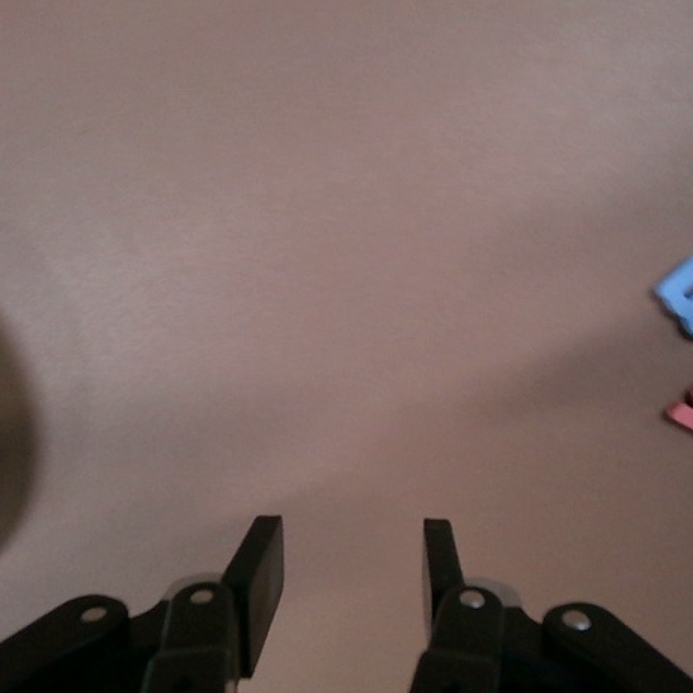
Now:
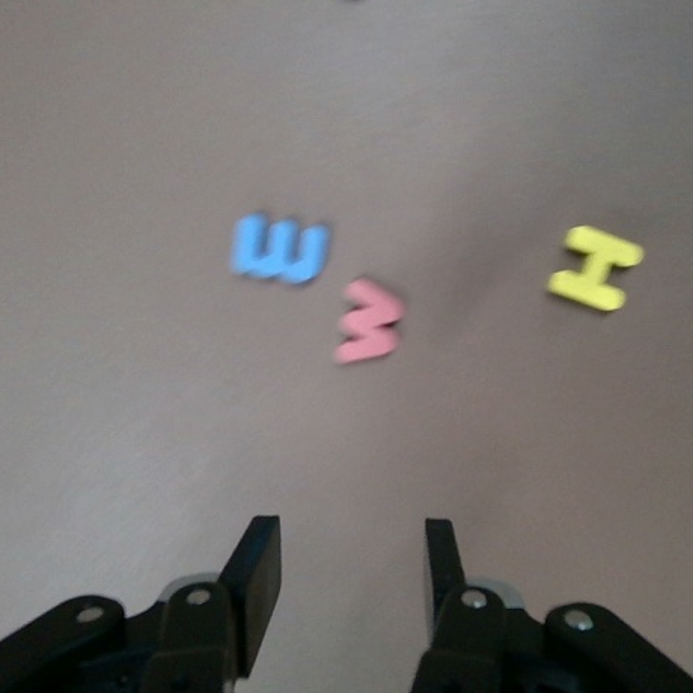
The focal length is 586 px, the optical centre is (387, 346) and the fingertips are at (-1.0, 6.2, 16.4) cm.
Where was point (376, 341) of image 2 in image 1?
out of view
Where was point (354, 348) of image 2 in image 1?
[687, 414]
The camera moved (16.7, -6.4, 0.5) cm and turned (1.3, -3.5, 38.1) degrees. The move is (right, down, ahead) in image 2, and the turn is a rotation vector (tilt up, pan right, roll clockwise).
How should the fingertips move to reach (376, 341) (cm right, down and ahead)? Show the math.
Match in image 1: out of view, so can't triangulate
Depth ≈ 25.6 cm
Right of the camera = (x - centre x) * depth / focal length = (376 - 387) * 25.6 / 586 = -0.5 cm
Down from the camera = (y - centre y) * depth / focal length = (341 - 346) * 25.6 / 586 = -0.2 cm
From the fingertips = (right, down, depth) - fingertips = (-0.5, -0.2, 25.6) - (-1.0, 6.2, 16.4) = (0.5, -6.4, 9.2) cm
Between the fingers? no
